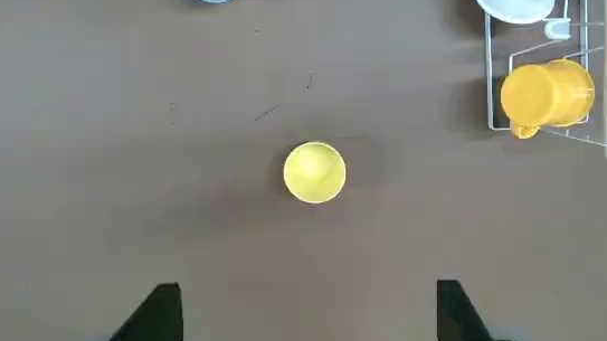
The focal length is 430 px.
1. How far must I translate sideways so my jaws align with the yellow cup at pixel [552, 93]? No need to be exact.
23 centimeters to the right.
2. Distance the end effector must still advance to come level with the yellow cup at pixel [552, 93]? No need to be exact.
About 29 centimeters.
